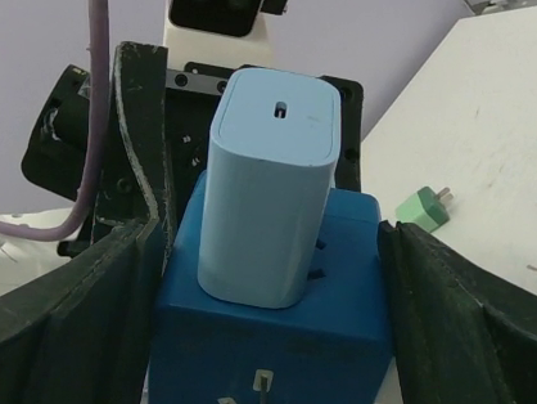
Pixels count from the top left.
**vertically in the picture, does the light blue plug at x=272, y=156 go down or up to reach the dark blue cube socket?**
down

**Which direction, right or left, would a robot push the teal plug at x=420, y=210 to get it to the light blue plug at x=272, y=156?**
left

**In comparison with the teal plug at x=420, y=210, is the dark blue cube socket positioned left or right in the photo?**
left

